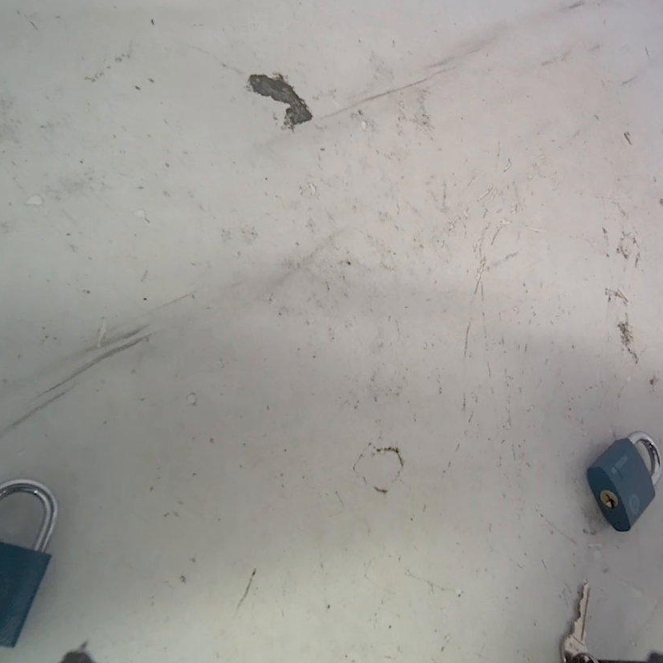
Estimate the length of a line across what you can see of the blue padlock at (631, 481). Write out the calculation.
Actual size ≈ 4.0 cm
Opposite edges: (603, 453), (651, 501)
Size in the image = √((651 − 603)² + (501 − 453)²) = 68 px
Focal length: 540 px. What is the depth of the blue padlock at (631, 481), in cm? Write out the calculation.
Depth = focal length × actual size ÷ size in the image = 540 × 4.0 ÷ 68 = 31.8 cm
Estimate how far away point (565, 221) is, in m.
0.35
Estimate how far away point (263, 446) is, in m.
0.21
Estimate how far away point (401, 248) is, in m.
0.27
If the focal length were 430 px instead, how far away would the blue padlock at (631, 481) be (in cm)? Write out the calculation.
Depth = focal length × actual size ÷ size in the image = 430 × 4.0 ÷ 68 = 25.3 cm
